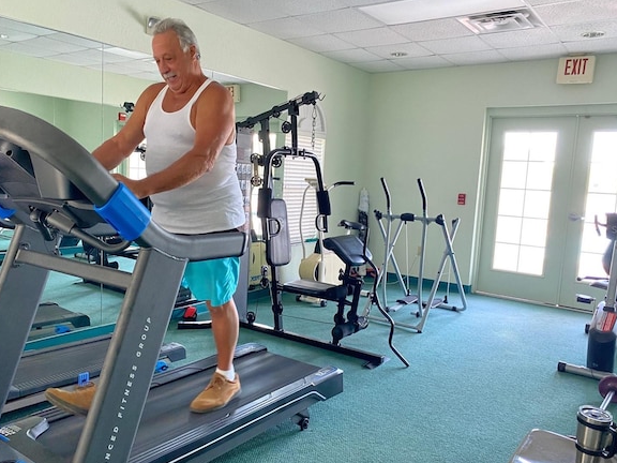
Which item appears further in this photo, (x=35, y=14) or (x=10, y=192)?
(x=35, y=14)

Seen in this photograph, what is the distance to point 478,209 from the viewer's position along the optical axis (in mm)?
5819

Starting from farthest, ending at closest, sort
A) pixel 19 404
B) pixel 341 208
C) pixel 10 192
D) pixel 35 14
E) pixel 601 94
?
pixel 341 208 → pixel 601 94 → pixel 35 14 → pixel 19 404 → pixel 10 192

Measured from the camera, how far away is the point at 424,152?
6.07 m

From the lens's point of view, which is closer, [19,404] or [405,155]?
[19,404]

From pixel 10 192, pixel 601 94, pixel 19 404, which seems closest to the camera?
pixel 10 192

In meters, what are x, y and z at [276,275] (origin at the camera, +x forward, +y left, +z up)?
(3.85, 0.24, -0.34)

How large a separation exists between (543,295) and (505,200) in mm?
1133

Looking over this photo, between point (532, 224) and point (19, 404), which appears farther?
point (532, 224)

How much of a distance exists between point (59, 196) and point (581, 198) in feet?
17.8

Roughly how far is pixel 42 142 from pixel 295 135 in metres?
2.75

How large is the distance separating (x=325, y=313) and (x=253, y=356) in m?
1.87

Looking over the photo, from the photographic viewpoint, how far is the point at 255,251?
4920 mm

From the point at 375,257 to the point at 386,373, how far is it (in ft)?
10.8

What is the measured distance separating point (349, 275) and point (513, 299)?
289 centimetres

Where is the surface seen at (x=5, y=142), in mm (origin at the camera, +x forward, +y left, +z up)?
(1106, 667, 197)

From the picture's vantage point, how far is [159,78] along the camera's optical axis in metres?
4.00

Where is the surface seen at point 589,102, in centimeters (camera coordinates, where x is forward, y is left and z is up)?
(509, -286, 131)

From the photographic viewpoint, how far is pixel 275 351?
366 cm

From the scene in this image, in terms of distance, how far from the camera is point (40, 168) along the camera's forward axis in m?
1.12

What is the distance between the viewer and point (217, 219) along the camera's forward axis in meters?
2.06

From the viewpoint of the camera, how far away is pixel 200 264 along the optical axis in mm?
2033

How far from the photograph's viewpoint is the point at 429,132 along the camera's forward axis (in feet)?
19.8
